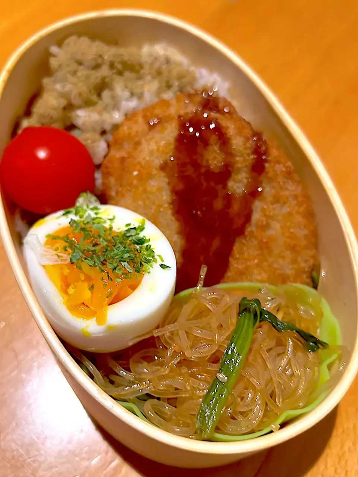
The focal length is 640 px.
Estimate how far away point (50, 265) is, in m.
0.18
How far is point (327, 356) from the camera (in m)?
0.19
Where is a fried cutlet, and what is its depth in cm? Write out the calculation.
Position in the image: (271, 209)
Endpoints: (119, 128), (317, 259)
Apparent size = sqrt((317 - 119)^2 + (259 - 128)^2) = 237 px
Actual size ≈ 7.9 cm
Depth = focal length * actual size / apparent size = 640 * 7.9 / 237 = 21.3 cm
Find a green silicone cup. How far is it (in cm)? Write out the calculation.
Position in the image: (328, 355)
Endpoints: (144, 420), (332, 313)
Apparent size = sqrt((332 - 144)^2 + (420 - 313)^2) = 216 px
Actual size ≈ 6.6 cm
Depth = focal length * actual size / apparent size = 640 * 6.6 / 216 = 19.6 cm
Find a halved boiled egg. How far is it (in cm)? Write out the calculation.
Position in the image: (100, 275)
Endpoints: (35, 224), (158, 323)
Apparent size = sqrt((158 - 35)^2 + (323 - 224)^2) = 158 px
Actual size ≈ 4.4 cm
Depth = focal length * actual size / apparent size = 640 * 4.4 / 158 = 17.8 cm
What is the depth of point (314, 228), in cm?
21.2
